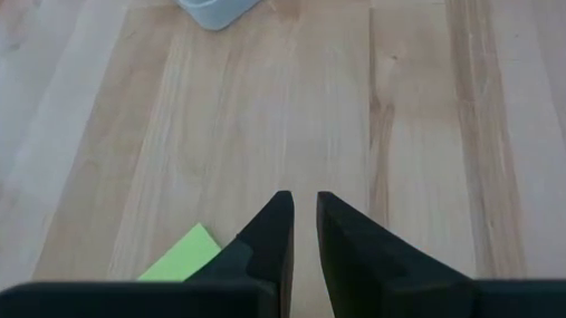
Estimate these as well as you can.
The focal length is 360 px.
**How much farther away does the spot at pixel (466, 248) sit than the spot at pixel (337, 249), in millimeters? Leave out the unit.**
86

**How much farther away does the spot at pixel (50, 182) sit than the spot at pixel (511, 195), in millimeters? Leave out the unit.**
52

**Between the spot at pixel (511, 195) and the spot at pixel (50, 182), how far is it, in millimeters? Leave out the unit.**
264

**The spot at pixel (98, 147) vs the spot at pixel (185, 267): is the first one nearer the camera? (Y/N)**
N

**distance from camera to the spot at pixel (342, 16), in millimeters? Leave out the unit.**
239

